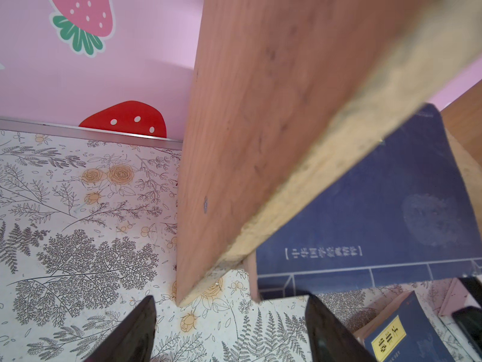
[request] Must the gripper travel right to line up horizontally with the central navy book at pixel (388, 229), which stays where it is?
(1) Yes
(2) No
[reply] 1
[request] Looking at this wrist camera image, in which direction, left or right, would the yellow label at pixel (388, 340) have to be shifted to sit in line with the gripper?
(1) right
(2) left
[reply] 2
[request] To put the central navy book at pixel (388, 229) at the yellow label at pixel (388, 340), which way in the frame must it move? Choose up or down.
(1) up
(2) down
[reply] 2
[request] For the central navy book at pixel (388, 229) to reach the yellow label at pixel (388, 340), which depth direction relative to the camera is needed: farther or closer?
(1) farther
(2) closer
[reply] 1
